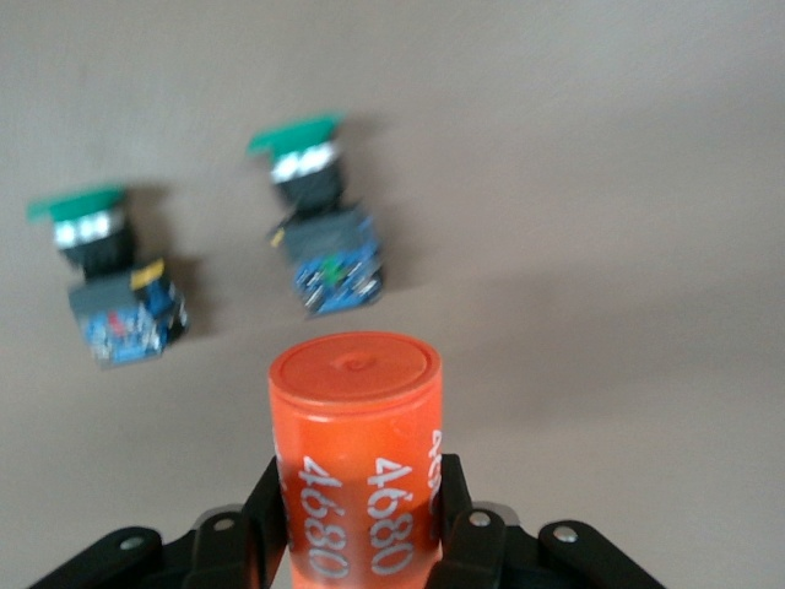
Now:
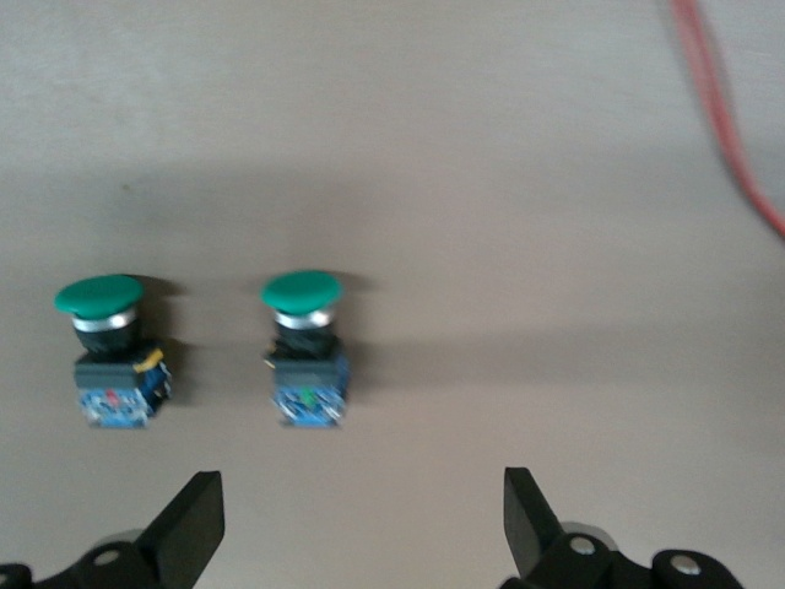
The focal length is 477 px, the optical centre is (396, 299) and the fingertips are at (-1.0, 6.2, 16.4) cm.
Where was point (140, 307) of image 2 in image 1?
[128, 216]
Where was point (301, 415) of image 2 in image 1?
[327, 298]
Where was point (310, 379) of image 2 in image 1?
[329, 243]
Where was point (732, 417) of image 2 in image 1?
out of view
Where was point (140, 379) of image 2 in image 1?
[143, 297]
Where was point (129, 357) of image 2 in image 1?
[125, 269]
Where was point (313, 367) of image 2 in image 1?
[330, 226]
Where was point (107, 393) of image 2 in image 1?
[110, 320]
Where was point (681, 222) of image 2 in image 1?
out of view
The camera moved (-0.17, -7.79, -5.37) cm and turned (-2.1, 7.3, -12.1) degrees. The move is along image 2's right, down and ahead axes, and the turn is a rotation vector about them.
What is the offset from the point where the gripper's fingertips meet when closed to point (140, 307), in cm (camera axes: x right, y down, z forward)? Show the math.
Match in image 1: (128, 216)
Lens distortion: small
With the camera's turn undone = (128, 216) rotated by (2.1, -7.3, 12.1) degrees = (67, 124)
Shift in y = 124 - 307 = -183 px
Pixels from centre = 124 - 299 = -175 px
Depth = (focal length × move down - pixels from centre × move ahead) / shift = (477 × (-7.79) - (-175) × (-5.37)) / (-183) = (-3715.83 - 939.75) / (-183) = -4655.58 / (-183) = 25.4 cm
Right of the camera = (x - centre x) × depth / focal length = (140 - 396) × 25.4 / 477 = -13.6 cm
Down from the camera = (y - centre y) × depth / focal length = (307 - 299) × 25.4 / 477 = 0.4 cm
Offset = (right, down, depth) - fingertips = (-13.6, 0.4, 25.4) - (-1.0, 6.2, 16.4) = (-12.6, -5.8, 9.0) cm
Would closing now pinch that exact spot? no
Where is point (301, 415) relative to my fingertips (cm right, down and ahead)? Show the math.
Match in image 1: (327, 298)
Lens distortion: small
With the camera's turn undone = (327, 298) rotated by (2.1, -7.3, 12.1) degrees = (267, 259)
Shift in y = 259 - 415 = -156 px
Pixels from centre = 259 - 299 = -40 px
Depth = (focal length × move down - pixels from centre × move ahead) / shift = (477 × (-7.79) - (-40) × (-5.37)) / (-156) = (-3715.83 - 214.8) / (-156) = -3930.63 / (-156) = 25.2 cm
Right of the camera = (x - centre x) × depth / focal length = (301 - 396) × 25.2 / 477 = -5.0 cm
Down from the camera = (y - centre y) × depth / focal length = (415 - 299) × 25.2 / 477 = 6.1 cm
Offset = (right, down, depth) - fingertips = (-5.0, 6.1, 25.2) - (-1.0, 6.2, 16.4) = (-4.0, -0.1, 8.8) cm
Would closing now pinch that exact spot? no
